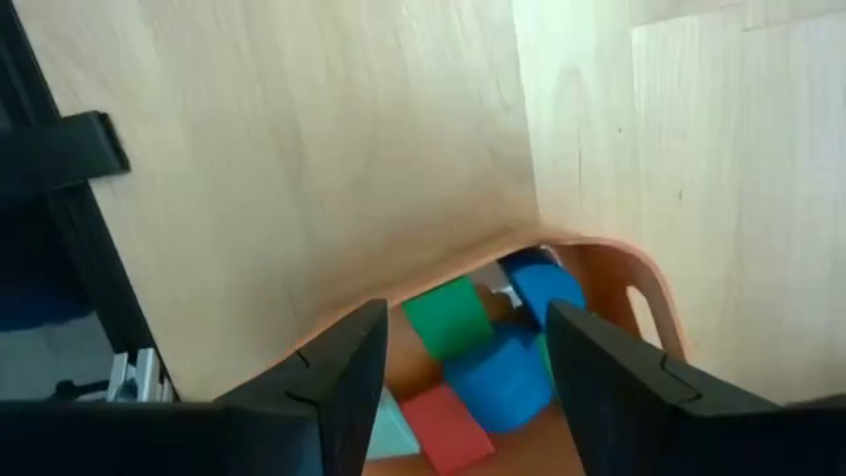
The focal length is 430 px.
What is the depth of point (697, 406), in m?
0.058
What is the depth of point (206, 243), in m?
0.190
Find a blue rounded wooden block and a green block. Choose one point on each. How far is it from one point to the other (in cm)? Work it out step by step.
Blue rounded wooden block: pixel (497, 377), depth ~ 17.0 cm
Green block: pixel (447, 316), depth ~ 17.6 cm
Difference in the image plane ~ 3.0 cm
Depth difference = 17.6 - 17.0 = 0.6 cm
Straight-line distance = sqrt(difference in the image plane**2 + depth difference**2) = sqrt(3.0**2 + 0.6**2) = 3.1 cm
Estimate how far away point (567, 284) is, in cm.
17.0
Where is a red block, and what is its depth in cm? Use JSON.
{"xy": [451, 435], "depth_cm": 19.6}
